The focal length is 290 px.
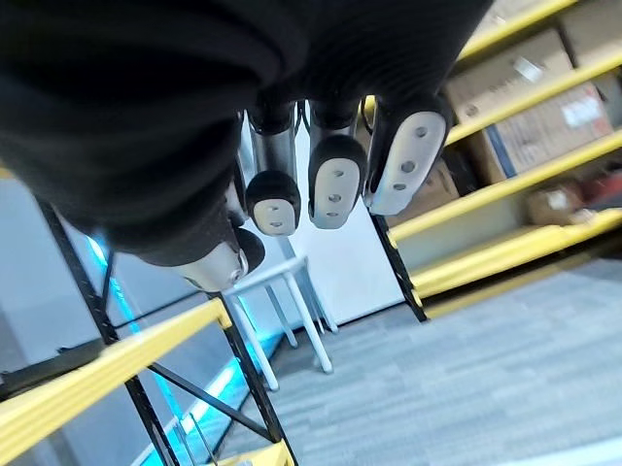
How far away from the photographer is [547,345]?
1.116 metres

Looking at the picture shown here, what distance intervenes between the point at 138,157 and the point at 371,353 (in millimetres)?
1816

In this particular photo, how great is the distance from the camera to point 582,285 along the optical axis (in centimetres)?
141.6

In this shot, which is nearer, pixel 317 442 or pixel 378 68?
pixel 378 68

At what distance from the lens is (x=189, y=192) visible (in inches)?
2.57

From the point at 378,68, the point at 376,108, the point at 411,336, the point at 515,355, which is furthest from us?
the point at 411,336

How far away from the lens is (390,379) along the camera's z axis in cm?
135.6

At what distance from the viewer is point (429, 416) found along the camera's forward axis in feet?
3.351

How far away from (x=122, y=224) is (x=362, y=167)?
0.083m

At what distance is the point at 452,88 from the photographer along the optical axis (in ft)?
5.440

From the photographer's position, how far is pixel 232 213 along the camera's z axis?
0.114 metres

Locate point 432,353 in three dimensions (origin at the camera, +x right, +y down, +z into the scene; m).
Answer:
(0.620, 0.526, 1.416)

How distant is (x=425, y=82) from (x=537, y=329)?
1556 mm

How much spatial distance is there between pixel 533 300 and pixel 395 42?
1856mm

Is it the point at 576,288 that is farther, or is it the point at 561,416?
the point at 576,288

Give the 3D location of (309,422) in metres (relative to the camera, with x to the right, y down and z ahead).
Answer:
(0.026, 0.784, 1.296)

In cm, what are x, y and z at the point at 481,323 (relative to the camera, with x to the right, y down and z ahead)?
(90.2, 40.3, 149.8)

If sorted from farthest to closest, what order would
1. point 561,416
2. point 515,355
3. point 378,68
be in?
point 515,355 > point 561,416 > point 378,68

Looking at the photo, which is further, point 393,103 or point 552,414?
point 552,414

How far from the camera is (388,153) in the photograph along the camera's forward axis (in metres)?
0.106

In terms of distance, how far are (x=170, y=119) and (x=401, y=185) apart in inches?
3.68

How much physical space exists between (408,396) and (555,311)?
0.779m

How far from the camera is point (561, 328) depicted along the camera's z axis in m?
1.175
